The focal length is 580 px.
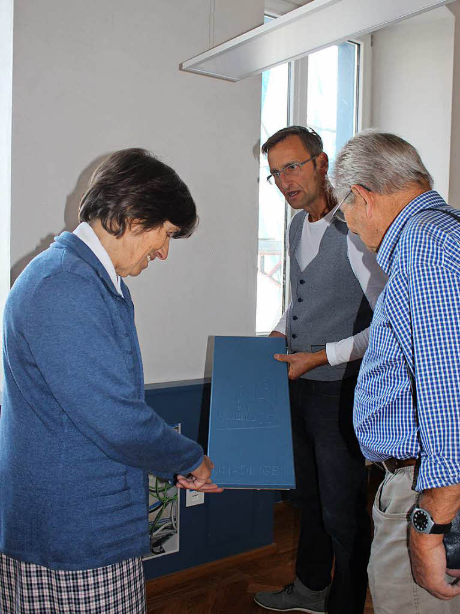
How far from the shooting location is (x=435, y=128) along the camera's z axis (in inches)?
140

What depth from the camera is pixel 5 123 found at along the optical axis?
2.12 m

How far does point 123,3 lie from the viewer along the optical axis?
91.0 inches

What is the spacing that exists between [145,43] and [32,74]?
0.52m

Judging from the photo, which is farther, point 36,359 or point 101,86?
point 101,86

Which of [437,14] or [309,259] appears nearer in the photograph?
[309,259]

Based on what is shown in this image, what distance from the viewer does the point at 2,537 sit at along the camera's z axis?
3.94 feet

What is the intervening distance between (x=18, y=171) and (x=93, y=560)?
146 centimetres

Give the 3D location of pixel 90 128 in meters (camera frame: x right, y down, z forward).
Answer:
(-0.54, -0.70, 2.27)

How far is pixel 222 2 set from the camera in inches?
103

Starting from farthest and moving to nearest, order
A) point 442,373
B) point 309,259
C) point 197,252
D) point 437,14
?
point 437,14 → point 197,252 → point 309,259 → point 442,373

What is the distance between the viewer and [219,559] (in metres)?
2.66

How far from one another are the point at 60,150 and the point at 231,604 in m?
1.95

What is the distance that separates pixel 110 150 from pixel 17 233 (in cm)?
51

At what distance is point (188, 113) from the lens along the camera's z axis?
2539 mm

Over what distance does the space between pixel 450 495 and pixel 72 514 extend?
2.42ft

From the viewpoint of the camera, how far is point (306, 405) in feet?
6.98

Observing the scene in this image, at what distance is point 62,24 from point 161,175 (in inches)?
49.6

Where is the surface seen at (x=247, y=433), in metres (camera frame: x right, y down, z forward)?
(0.05, 0.39, 1.81)

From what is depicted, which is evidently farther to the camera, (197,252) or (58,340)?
(197,252)

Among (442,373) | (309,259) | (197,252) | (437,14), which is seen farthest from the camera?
(437,14)

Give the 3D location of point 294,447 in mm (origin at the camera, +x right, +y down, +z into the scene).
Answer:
(248, 541, 2250)

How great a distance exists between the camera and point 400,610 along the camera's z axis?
135 centimetres
